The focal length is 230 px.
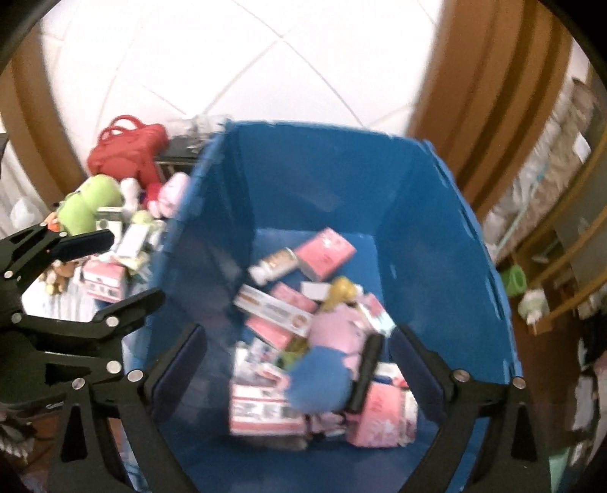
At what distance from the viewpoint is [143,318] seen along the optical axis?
0.113 metres

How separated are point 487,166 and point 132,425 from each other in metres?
0.951

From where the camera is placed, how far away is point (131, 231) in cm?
49.0

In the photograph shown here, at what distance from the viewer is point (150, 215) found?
21.20 inches

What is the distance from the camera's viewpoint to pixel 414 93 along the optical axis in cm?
54.3

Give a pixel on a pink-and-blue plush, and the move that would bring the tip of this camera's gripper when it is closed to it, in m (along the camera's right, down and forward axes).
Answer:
(330, 364), offset (0.044, 0.115, 0.180)

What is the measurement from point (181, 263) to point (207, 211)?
0.092m

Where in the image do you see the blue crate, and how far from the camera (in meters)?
[448,243], 0.312 meters

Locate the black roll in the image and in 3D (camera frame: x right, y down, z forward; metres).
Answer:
(365, 374), at (0.105, 0.184, 0.331)

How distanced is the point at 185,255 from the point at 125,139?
555 mm

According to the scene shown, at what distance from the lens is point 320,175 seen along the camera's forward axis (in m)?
0.468

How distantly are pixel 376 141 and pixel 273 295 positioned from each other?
0.366 metres

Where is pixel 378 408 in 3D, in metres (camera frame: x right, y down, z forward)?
(0.131, 0.247, 0.314)

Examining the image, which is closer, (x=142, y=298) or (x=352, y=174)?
(x=142, y=298)

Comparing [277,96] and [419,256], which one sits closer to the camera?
[419,256]

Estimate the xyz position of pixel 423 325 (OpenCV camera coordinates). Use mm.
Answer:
(214, 115, 353)

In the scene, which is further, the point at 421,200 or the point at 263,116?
the point at 263,116

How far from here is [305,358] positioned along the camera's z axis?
0.322m

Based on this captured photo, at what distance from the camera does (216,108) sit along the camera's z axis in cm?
63.2

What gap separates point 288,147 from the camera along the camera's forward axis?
0.417 m

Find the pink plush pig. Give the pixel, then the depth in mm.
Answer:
(334, 341), 343 mm
